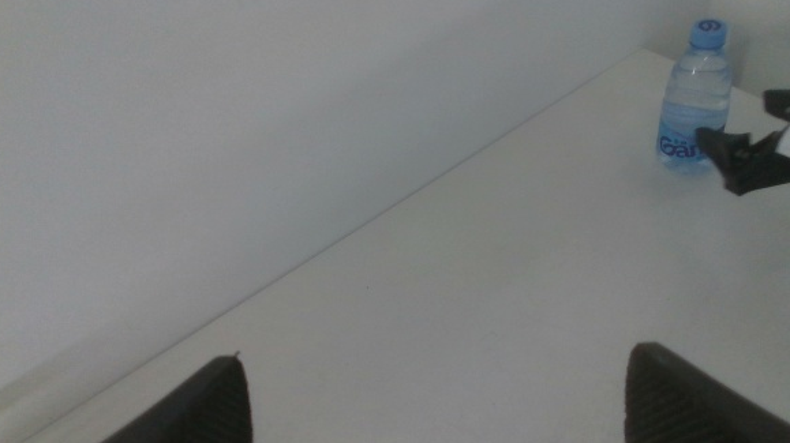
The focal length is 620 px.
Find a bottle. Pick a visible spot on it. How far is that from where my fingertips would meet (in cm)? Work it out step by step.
Where the fingertips would meet: pixel (439, 397), depth ≈ 11.9 cm
Bottle: pixel (699, 83), depth ≈ 59.6 cm
Ahead = object depth − fingertip depth = 59.6 − 11.9 = 47.7 cm
Right of the fingertips ≈ 26.5 cm
Down from the fingertips ≈ -17.8 cm
Distance = √(ahead² + right² + down²) = √(47.7² + 26.5² + (-17.8)²) = 57.4 cm
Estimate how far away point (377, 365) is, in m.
0.60
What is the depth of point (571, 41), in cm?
76.9
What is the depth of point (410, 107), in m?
0.67
